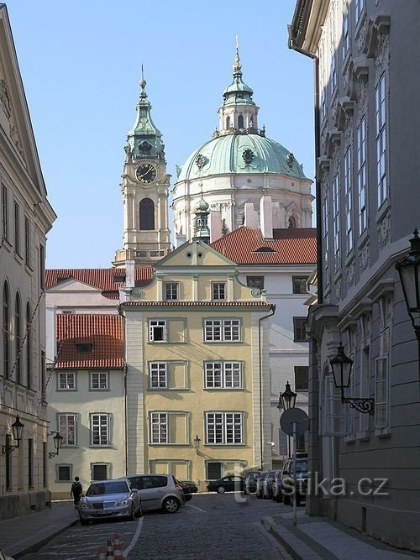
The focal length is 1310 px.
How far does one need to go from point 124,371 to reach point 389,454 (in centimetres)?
4949

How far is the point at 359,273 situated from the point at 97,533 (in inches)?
384

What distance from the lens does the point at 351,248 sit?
25750 mm

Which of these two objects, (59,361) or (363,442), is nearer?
(363,442)

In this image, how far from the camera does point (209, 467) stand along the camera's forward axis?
69250 mm

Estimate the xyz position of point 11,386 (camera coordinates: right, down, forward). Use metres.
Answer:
(-5.94, 3.19, 39.19)

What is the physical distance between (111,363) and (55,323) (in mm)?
5478

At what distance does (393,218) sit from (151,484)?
22541 mm

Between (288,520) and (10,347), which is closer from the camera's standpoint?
(288,520)

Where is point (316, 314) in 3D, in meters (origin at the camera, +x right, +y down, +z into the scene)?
(2.35, 0.76, 29.06)

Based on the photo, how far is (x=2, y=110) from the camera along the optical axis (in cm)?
4006

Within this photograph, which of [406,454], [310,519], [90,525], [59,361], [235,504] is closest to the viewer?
[406,454]

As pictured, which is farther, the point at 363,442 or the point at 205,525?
the point at 205,525

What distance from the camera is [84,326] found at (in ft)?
237

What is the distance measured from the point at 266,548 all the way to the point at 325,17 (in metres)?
14.1

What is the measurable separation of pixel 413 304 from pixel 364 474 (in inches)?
454

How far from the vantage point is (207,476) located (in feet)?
227

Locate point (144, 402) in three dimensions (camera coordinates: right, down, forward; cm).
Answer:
(-344, 648, 6925)

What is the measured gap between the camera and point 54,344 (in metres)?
73.7

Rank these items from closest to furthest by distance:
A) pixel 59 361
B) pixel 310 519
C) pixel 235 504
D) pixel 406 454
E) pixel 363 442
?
pixel 406 454 < pixel 363 442 < pixel 310 519 < pixel 235 504 < pixel 59 361

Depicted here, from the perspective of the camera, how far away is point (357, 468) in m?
24.4

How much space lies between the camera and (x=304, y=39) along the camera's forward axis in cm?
3391

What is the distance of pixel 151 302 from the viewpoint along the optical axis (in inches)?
2746
